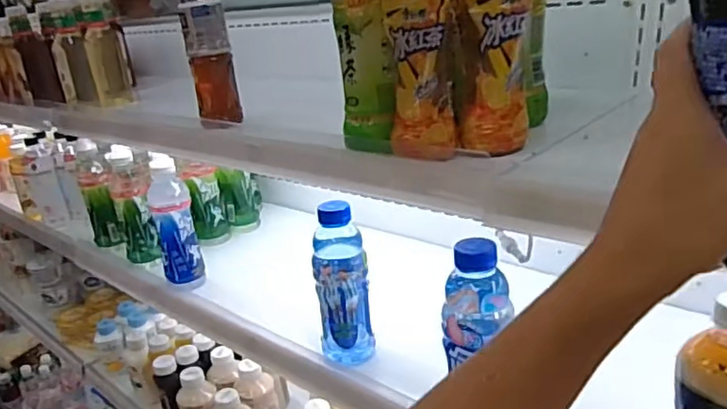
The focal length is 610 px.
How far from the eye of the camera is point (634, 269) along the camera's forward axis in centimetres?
29.9

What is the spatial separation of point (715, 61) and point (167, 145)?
2.414ft

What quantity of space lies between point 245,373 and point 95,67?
2.105 feet

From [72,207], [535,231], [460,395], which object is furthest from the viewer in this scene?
[72,207]

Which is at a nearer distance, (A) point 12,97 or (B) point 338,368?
(B) point 338,368

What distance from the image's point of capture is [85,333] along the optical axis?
1.28 m

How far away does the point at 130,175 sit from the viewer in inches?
41.02

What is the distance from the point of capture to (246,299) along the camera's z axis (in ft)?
3.85

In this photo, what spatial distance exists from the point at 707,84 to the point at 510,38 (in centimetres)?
27.7

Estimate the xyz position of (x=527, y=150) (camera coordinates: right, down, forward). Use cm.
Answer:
(15.5, -5.0, 61.3)

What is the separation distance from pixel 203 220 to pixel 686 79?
0.94 meters

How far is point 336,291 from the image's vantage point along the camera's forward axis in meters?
0.72

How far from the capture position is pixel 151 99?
1441 mm

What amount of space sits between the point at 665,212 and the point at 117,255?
3.549 ft

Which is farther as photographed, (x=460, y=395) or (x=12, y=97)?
(x=12, y=97)

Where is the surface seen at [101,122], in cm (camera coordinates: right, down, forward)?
(-46.7, -14.5, 105.1)

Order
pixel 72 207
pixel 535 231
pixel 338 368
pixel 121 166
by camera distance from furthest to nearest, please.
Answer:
pixel 72 207
pixel 121 166
pixel 338 368
pixel 535 231

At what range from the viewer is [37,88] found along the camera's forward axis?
1.22m

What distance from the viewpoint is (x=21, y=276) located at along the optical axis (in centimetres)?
155.2

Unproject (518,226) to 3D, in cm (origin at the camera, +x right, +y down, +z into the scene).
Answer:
(12.8, 2.0, 53.0)

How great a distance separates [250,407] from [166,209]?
356 millimetres

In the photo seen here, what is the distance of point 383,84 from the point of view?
0.63m

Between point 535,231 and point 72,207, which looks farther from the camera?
point 72,207
